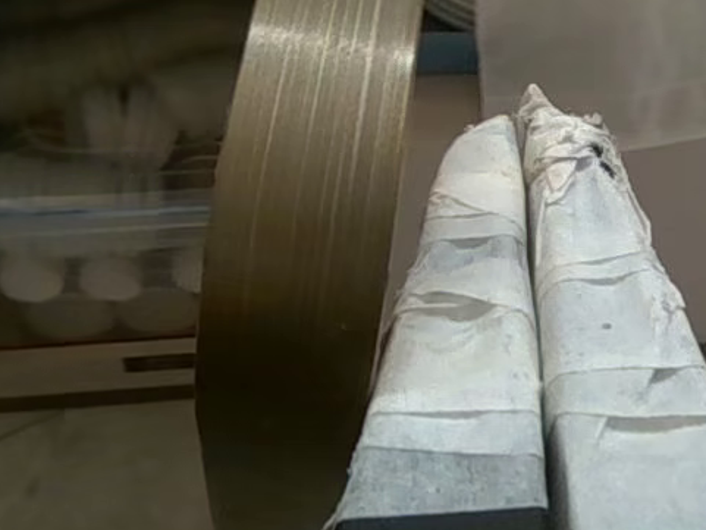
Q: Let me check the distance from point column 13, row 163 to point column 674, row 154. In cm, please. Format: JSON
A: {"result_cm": 54}
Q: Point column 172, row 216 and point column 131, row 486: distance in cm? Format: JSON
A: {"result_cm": 32}
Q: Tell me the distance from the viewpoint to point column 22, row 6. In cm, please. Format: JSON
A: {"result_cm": 90}
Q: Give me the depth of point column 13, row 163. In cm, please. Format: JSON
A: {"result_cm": 80}
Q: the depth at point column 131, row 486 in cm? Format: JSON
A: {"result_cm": 96}
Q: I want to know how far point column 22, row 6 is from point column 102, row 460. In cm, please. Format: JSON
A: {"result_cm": 45}
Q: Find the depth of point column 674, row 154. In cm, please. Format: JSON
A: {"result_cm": 73}
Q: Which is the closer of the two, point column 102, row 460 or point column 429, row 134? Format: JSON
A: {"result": "point column 429, row 134"}
